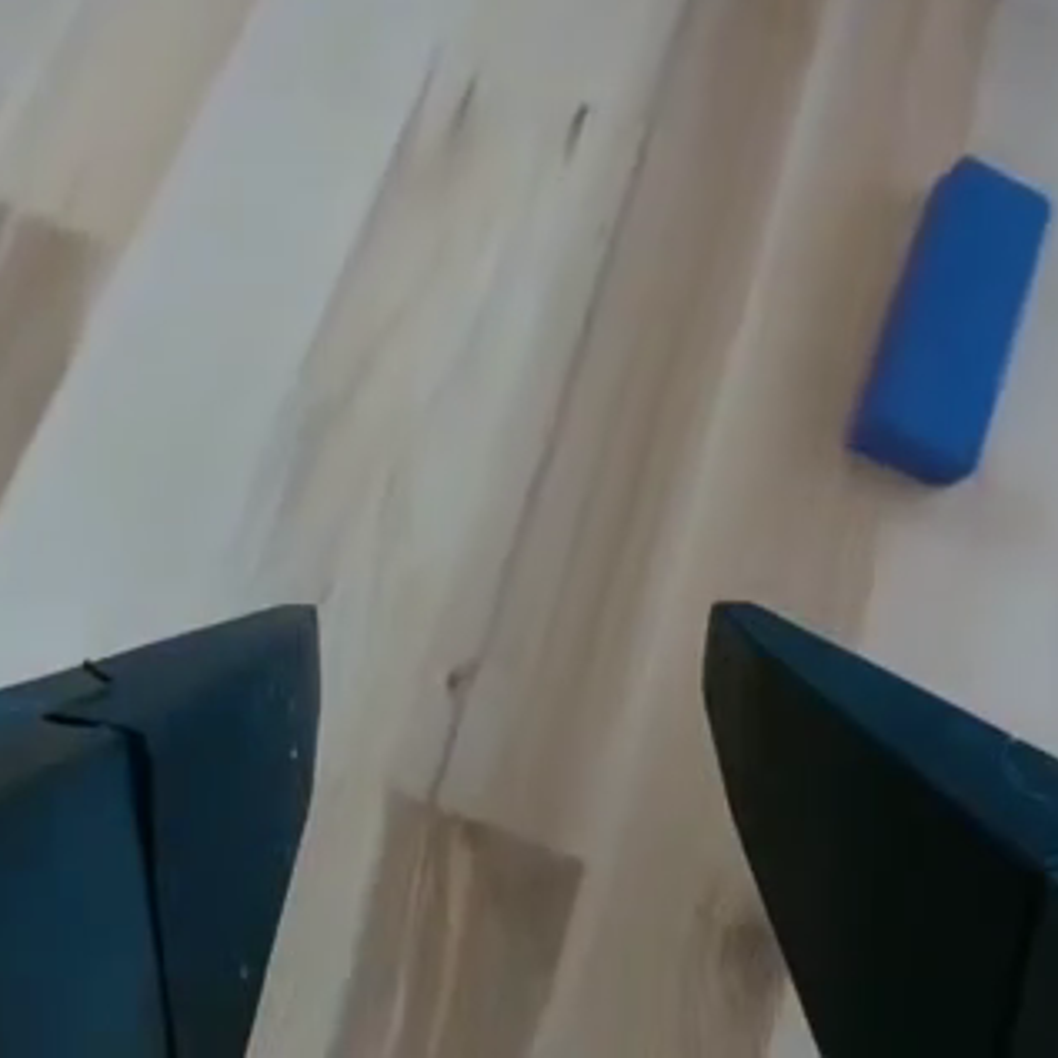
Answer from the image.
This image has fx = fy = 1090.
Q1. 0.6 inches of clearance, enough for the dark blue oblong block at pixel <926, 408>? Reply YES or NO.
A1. NO

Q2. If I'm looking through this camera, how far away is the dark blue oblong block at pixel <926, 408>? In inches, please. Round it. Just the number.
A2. 9

